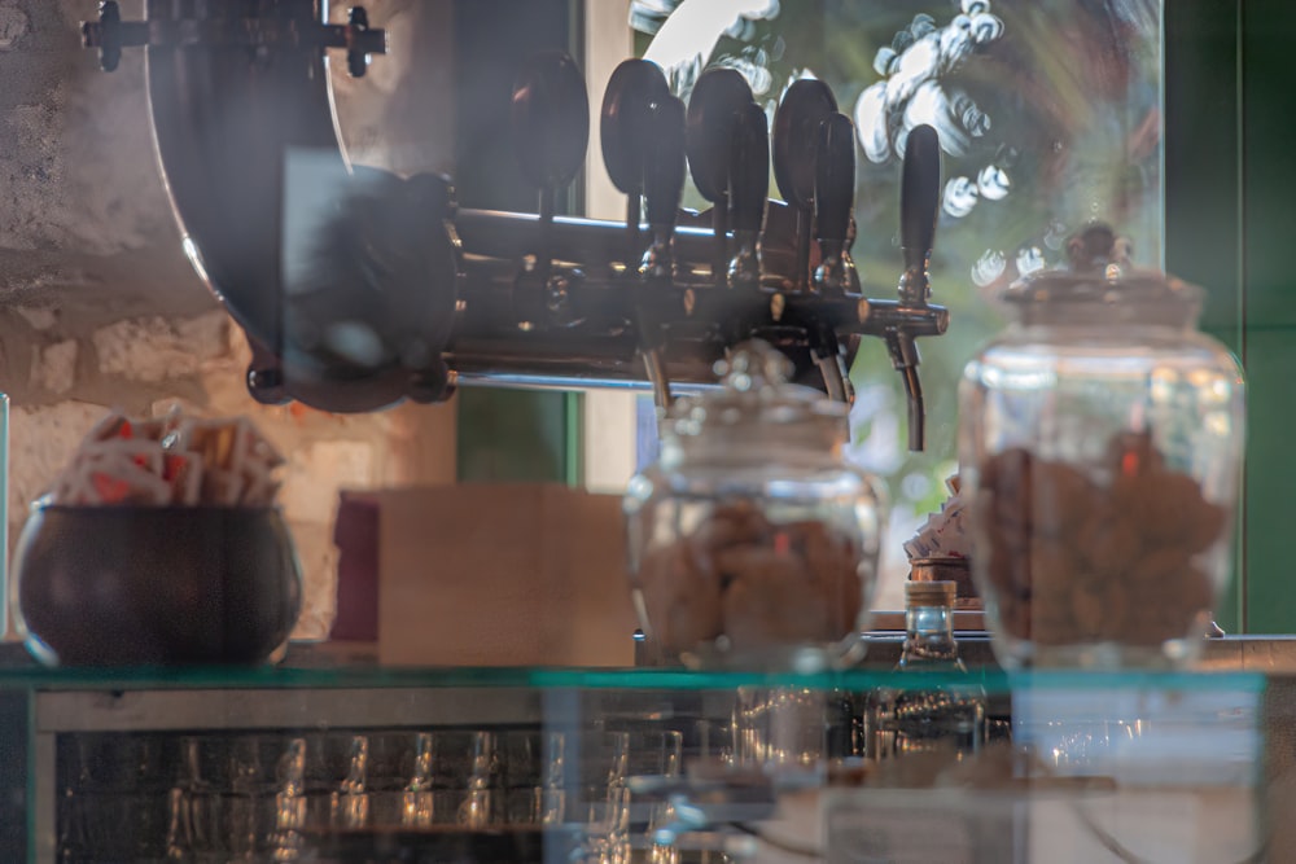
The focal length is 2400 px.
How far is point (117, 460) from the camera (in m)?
1.665
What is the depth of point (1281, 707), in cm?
180.5
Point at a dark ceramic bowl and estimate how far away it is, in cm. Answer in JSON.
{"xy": [156, 586], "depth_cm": 164.0}
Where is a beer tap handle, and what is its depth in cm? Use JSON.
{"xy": [916, 266], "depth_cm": 195.2}
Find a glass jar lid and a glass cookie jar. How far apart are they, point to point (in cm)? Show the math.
Glass jar lid: at (1104, 288), depth ≈ 142.8 cm
Glass cookie jar: at (1099, 466), depth ≈ 140.1 cm
Offset across the image ≈ 10.7 cm
Depth offset = 142.8 − 140.1 = 2.7 cm
Total distance = √(offset across the image² + depth offset²) = √(10.7² + 2.7²) = 11.0 cm
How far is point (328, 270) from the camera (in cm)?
180.8
